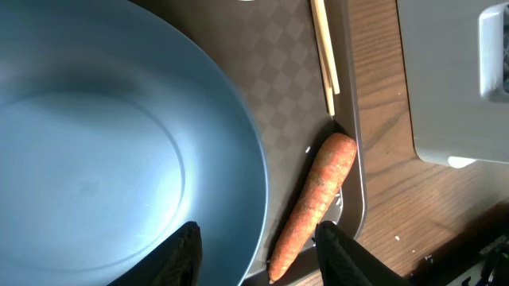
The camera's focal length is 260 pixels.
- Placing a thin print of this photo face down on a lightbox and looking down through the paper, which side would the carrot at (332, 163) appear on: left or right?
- left
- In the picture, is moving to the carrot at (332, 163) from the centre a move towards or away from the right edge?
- towards
